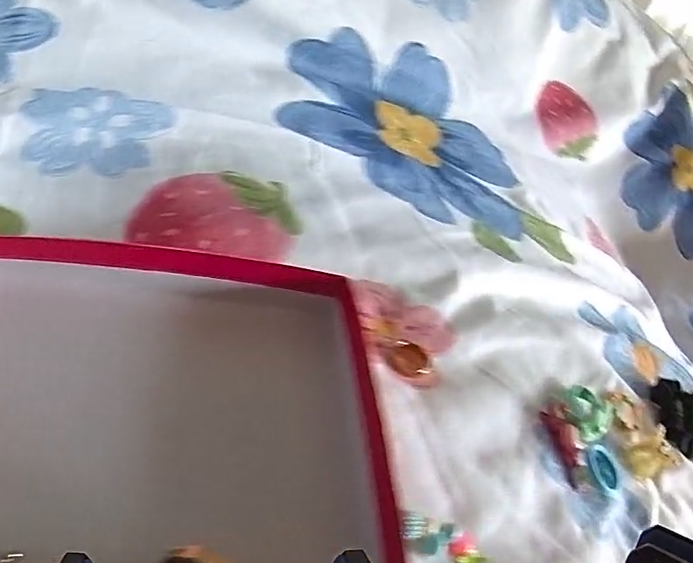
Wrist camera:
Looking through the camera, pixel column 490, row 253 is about 44 cm away.
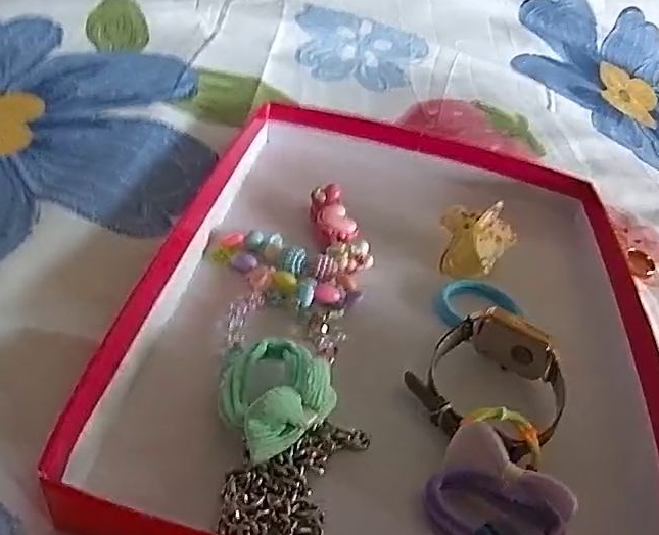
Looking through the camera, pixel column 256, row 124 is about 37 cm away.
